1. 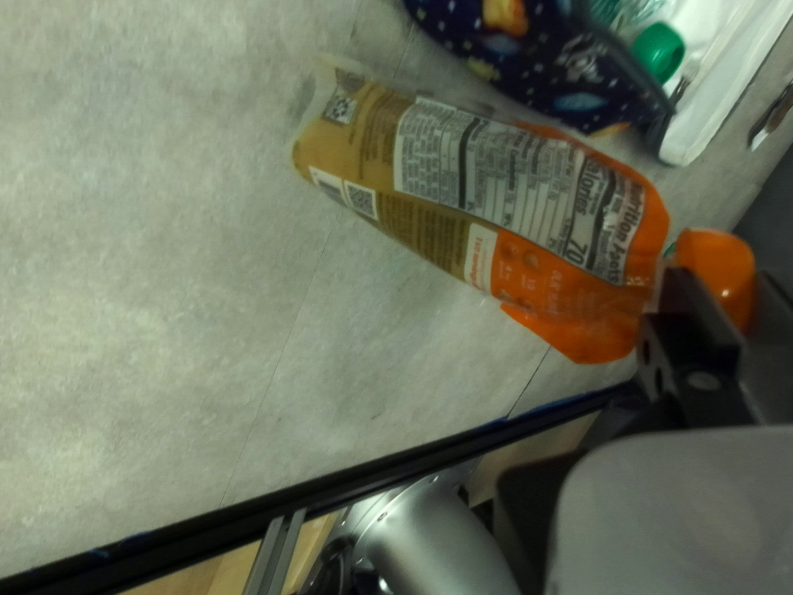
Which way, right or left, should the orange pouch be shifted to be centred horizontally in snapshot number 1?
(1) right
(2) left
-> (2)
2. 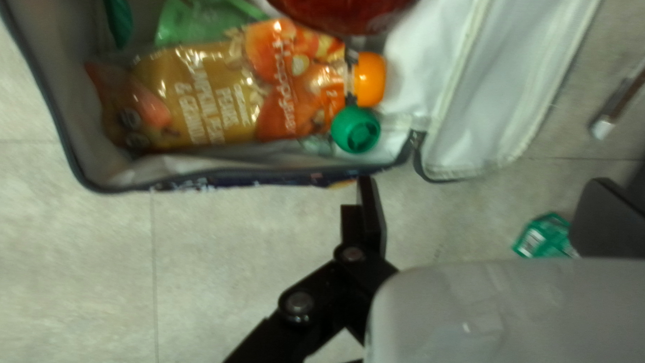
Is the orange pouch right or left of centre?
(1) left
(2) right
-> (1)
